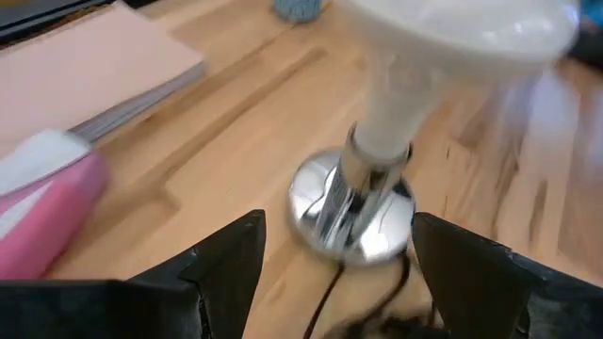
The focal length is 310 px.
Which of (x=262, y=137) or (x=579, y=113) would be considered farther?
(x=579, y=113)

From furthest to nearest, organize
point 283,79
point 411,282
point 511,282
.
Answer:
point 283,79
point 411,282
point 511,282

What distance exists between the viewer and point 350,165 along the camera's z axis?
0.186 m

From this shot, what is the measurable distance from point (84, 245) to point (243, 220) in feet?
0.543

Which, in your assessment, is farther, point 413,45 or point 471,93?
point 471,93

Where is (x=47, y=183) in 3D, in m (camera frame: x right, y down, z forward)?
(-0.157, 0.006, 0.185)

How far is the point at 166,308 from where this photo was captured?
0.048m

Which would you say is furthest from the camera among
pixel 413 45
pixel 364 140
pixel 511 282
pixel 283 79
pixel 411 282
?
pixel 283 79

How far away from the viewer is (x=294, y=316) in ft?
0.649

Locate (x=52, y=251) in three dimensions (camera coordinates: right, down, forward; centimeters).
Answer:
(-15.1, 4.8, 18.1)

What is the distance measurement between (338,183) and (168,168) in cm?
13.8

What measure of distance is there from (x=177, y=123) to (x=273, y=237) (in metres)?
0.135

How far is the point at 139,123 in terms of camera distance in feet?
0.856

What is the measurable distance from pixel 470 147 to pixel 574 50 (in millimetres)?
317

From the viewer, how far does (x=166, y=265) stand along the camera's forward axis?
0.067 metres

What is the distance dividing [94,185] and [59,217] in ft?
0.095

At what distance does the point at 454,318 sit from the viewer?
81 millimetres

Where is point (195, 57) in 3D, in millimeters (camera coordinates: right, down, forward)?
(-109, -115, 304)

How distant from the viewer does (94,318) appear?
0.122 ft

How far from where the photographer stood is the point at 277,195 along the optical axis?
24.8 cm

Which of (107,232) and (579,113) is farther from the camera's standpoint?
(579,113)

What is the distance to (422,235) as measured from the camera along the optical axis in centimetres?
9.8

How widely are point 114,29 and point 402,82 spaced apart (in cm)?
31.3
